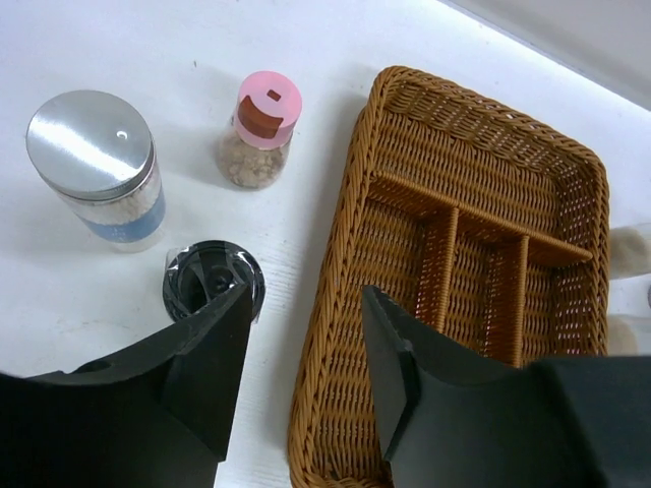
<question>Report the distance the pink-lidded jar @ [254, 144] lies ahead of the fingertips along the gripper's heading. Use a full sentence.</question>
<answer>Counting only the direction the gripper points, the pink-lidded jar @ [254, 144] is ahead of the jaw tips by 6.8 inches.</answer>
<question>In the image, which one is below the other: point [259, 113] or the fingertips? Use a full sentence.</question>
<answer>In the image, the fingertips are below point [259, 113].</answer>
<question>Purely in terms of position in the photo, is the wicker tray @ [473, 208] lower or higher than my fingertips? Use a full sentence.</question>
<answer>The wicker tray @ [473, 208] is higher in the photo.</answer>
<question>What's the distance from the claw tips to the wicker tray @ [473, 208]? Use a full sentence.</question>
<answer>Distance from the claw tips to the wicker tray @ [473, 208] is estimated at 10.8 inches.</answer>
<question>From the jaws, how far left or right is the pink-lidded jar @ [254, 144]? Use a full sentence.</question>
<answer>The arm's lateral step to align the jaws with the pink-lidded jar @ [254, 144] is 1.7 inches to the left.</answer>
